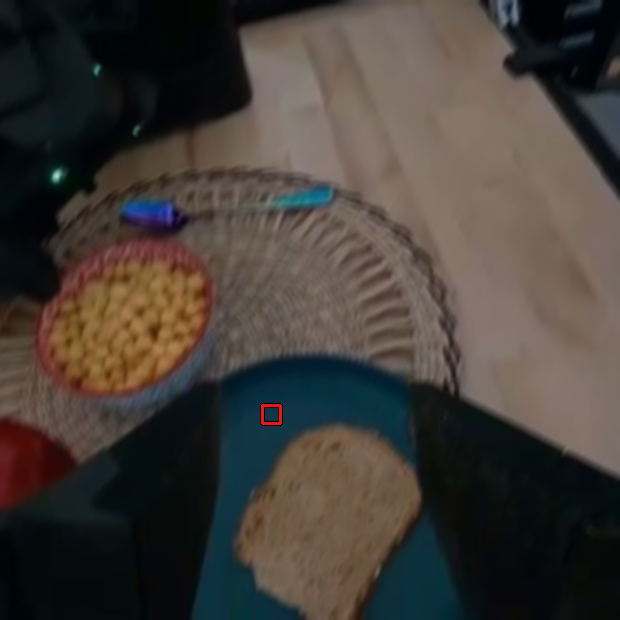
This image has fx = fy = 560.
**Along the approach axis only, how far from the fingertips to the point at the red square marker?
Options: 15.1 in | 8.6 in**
8.6 in

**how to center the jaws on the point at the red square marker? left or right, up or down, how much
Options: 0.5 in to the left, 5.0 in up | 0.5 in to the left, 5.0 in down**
0.5 in to the left, 5.0 in down

